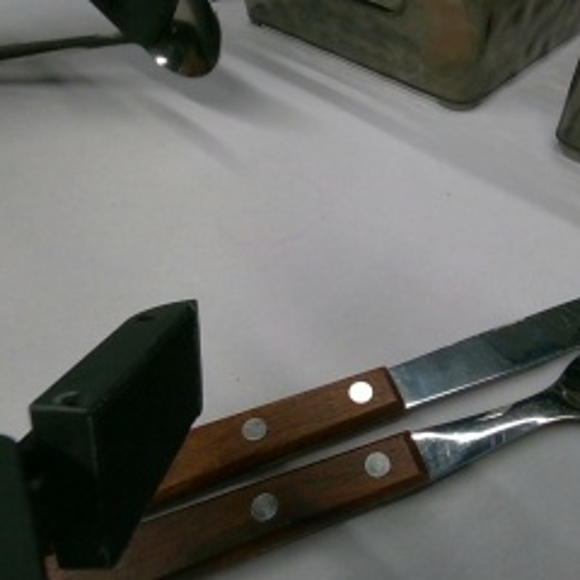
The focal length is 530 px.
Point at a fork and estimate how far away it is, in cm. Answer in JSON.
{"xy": [264, 513], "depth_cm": 11.4}
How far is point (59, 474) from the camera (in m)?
0.06
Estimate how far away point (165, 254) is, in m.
0.18
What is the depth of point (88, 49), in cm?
28.0
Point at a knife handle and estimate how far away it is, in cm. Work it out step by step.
Position in the image: (271, 431)
Endpoints: (259, 406), (279, 458)
Size in the image = √((279 - 259)² + (458 - 406)²) = 56 px
Physical size ≈ 1.3 cm
Depth = focal length · physical size / size in the image = 530 · 1.3 / 56 = 12.3 cm
